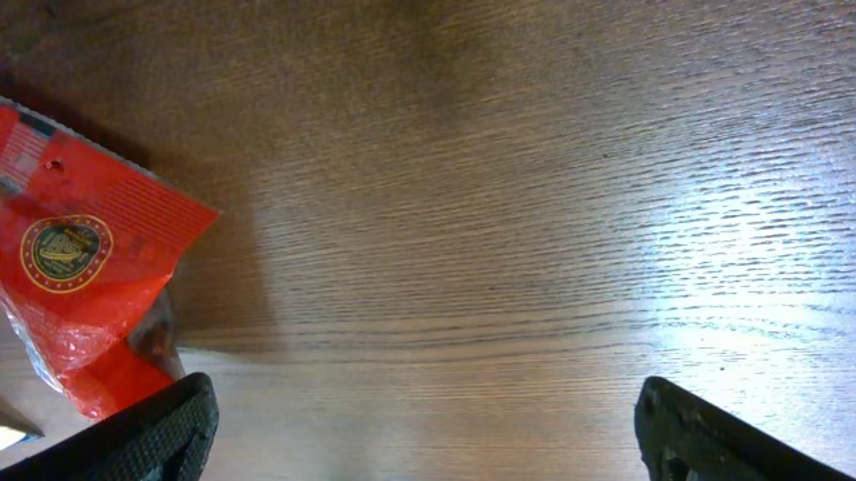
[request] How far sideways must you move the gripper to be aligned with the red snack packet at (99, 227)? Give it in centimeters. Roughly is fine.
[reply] Around 11 cm left.
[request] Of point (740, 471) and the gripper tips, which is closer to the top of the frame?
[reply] The gripper tips are nearer the top of the frame than point (740, 471).
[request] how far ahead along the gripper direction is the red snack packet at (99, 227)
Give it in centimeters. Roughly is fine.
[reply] Roughly 6 cm.
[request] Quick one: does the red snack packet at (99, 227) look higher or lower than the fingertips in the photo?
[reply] The red snack packet at (99, 227) is higher in the photo.
